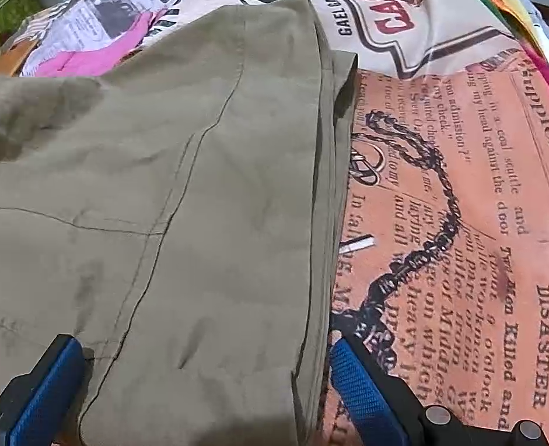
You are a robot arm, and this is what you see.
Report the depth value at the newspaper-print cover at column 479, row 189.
8.1 in.
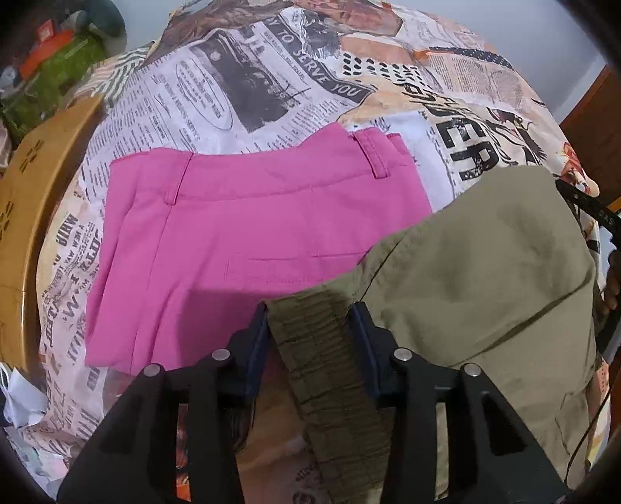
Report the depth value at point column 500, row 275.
4.1 in.
